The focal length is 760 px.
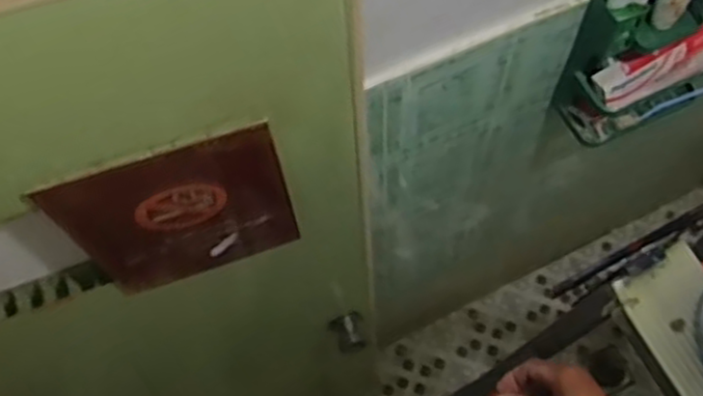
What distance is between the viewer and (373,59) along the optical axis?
970mm

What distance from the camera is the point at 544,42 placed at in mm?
1123

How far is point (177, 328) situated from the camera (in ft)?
7.827

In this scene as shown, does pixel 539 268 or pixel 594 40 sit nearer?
pixel 594 40

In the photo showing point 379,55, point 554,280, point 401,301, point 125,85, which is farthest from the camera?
point 554,280

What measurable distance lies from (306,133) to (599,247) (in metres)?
2.001

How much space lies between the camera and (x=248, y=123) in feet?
2.313

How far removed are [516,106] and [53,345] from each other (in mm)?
1584

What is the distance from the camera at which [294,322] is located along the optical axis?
2.419 metres

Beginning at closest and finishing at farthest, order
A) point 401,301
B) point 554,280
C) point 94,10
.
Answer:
point 94,10 < point 401,301 < point 554,280

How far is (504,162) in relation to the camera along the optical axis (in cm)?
151.4

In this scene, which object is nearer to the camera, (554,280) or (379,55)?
(379,55)

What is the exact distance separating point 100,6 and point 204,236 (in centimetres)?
38.6

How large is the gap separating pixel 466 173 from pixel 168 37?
955 mm

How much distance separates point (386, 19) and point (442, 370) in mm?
1739

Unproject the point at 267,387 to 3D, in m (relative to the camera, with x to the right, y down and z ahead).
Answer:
(-0.250, 0.579, 2.398)

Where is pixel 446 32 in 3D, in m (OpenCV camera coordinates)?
(0.126, -0.218, 0.984)

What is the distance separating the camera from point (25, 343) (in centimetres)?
221.3

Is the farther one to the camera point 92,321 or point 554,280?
point 554,280

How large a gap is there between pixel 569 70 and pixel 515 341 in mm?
1381

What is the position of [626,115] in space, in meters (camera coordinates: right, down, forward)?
(0.483, -0.145, 1.289)

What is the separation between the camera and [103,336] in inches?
91.55

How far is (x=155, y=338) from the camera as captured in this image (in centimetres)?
236.6
